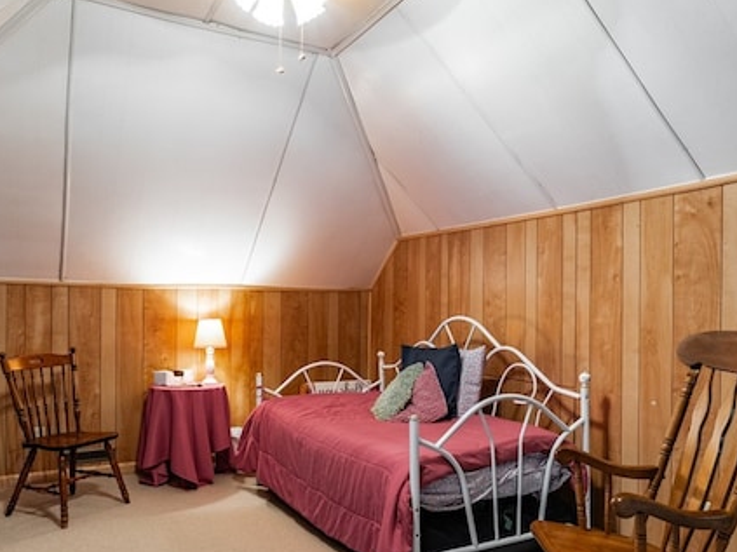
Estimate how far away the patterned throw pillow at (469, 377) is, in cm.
344.3
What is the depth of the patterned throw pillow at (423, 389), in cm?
331.2
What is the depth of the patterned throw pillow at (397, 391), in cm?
336.9
